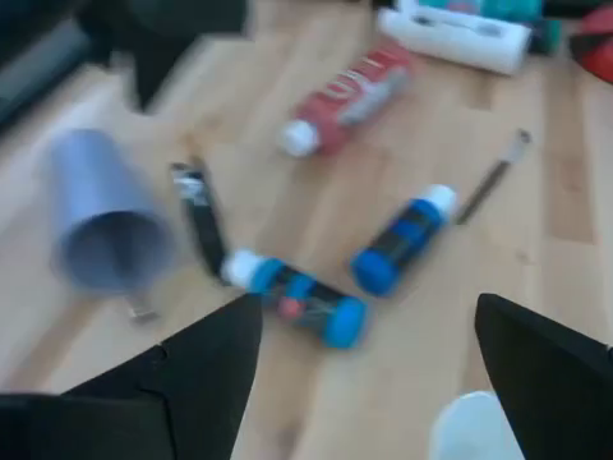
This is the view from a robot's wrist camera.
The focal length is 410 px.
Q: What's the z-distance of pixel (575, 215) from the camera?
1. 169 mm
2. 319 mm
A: 2.
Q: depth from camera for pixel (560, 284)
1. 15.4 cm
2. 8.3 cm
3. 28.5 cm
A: 3.
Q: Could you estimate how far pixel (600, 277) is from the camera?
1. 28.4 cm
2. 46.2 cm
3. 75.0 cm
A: 1.
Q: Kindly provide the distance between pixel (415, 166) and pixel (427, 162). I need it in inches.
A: 0.5 in
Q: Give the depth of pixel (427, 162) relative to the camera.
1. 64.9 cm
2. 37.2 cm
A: 2.
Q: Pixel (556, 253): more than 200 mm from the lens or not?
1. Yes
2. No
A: 1.
